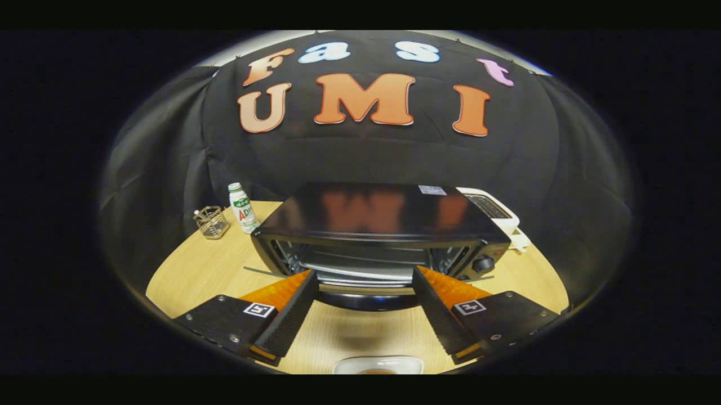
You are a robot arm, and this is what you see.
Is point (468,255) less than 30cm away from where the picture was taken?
Yes.
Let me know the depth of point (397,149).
68.9cm.
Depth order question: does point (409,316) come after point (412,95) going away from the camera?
No.
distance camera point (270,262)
25.8cm.
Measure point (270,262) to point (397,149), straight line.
63.7cm.
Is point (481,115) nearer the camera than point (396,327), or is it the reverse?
Point (396,327).
